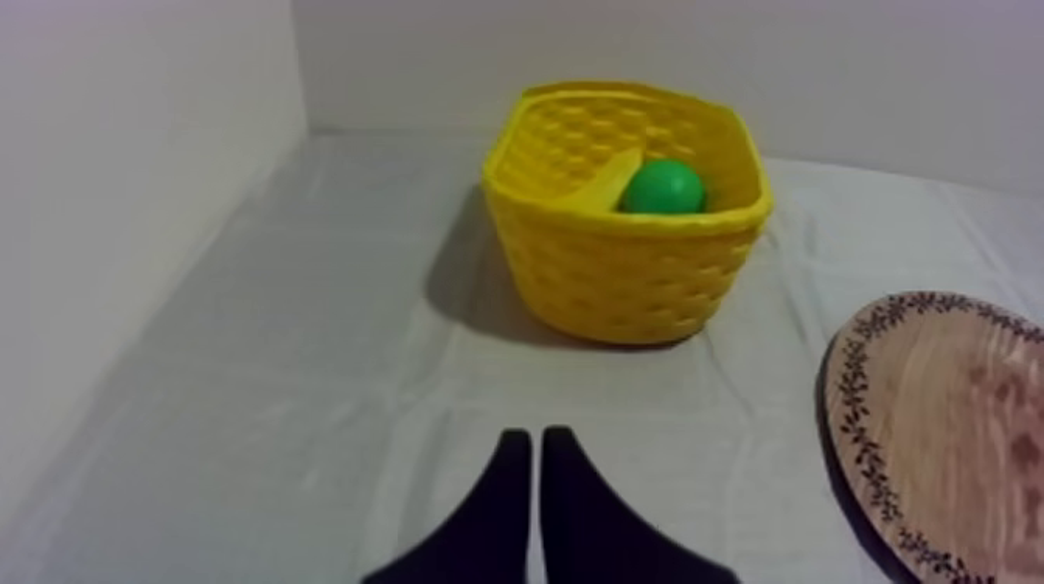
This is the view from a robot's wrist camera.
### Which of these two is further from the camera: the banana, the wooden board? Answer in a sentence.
The banana is farther.

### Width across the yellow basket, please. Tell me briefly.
About 0.175 metres.

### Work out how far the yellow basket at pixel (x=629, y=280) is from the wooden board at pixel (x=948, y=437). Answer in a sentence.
I'd say 0.245 metres.

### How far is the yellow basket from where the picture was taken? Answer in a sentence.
The yellow basket sits about 0.363 metres away.

